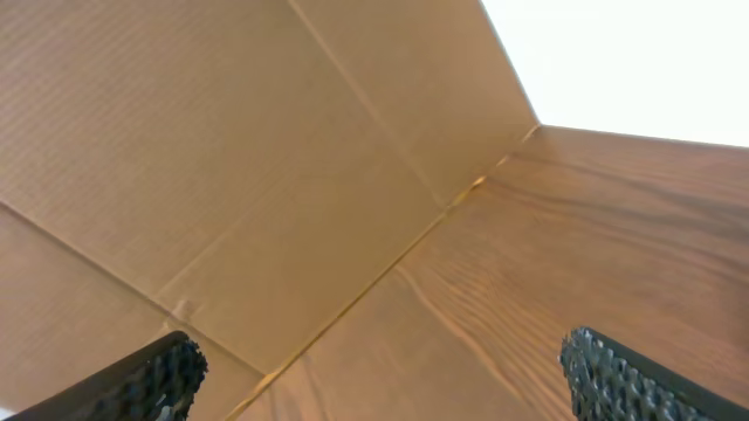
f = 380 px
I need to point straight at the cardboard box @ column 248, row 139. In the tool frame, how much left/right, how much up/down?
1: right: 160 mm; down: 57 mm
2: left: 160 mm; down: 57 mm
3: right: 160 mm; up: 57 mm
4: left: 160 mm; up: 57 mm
2
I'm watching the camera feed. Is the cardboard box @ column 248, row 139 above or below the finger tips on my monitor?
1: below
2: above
2
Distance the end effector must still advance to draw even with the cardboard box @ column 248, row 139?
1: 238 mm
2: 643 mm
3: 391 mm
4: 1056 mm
3
